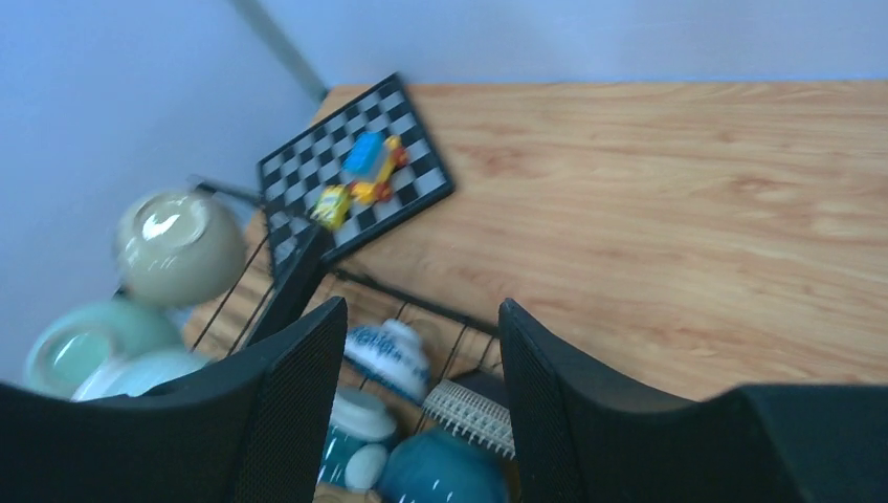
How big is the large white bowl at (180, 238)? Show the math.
Actual size ≈ 10.2 cm
Edges: (181, 192), (181, 306)
Size in pixels = 306 − 192 = 114 px
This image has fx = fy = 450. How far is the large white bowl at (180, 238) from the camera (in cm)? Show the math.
Distance = focal length × actual size / size in pixels = 450 × 10.2 / 114 = 40.3 cm
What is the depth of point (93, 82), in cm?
64.1
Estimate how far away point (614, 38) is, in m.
0.567
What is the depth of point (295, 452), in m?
0.096
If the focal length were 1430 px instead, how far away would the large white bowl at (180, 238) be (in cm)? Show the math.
Distance = focal length × actual size / size in pixels = 1430 × 10.2 / 114 = 127.9 cm
